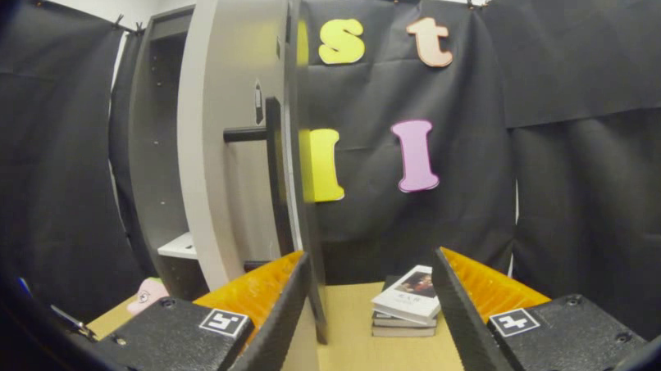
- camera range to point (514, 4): 22 centimetres
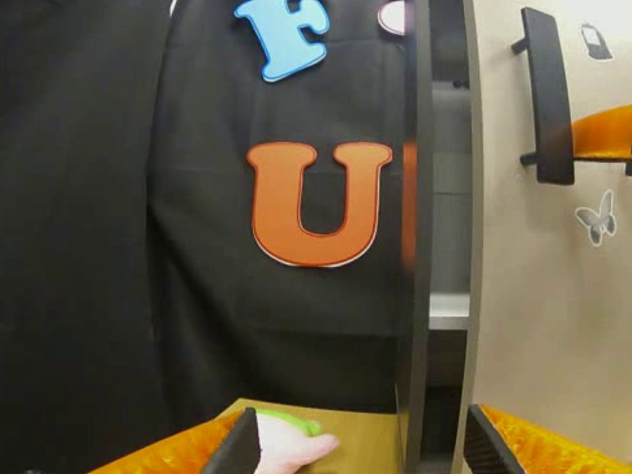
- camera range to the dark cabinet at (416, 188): 35 centimetres
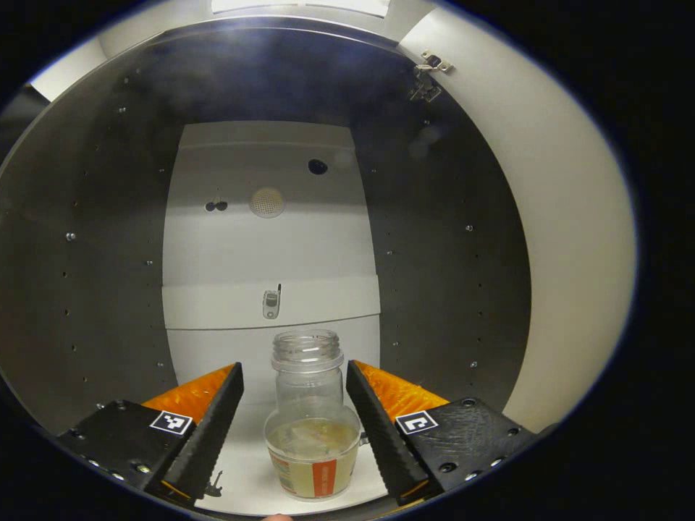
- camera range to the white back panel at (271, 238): 32 centimetres
